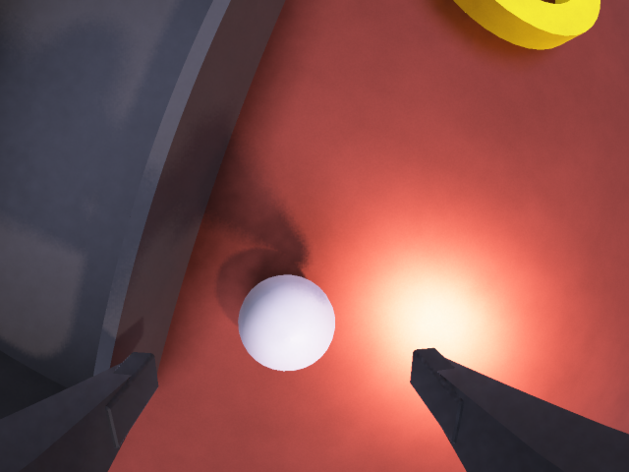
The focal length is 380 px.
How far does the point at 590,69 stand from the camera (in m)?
0.176

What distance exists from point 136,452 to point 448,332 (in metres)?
0.184

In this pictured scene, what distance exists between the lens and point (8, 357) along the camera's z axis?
155mm

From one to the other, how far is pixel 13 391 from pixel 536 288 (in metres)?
0.282

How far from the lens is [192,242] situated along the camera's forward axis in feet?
0.520

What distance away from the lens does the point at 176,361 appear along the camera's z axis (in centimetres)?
16.9

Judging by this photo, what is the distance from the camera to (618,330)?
0.635 feet

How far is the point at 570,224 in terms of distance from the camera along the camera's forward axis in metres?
0.182

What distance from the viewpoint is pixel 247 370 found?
17.2 cm

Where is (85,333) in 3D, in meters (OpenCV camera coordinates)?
(-0.114, 0.050, 0.160)

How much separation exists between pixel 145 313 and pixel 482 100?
0.180m

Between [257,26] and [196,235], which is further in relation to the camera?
[196,235]

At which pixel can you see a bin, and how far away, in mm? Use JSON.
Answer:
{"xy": [39, 186], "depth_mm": 152}

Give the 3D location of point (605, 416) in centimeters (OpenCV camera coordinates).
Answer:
(22.3, 13.4, 20.1)

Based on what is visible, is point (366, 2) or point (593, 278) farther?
point (593, 278)

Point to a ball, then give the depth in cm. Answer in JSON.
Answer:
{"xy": [286, 323], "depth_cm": 13.2}

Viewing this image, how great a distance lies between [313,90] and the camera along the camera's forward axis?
16.3 cm

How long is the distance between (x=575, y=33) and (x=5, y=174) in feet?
1.032
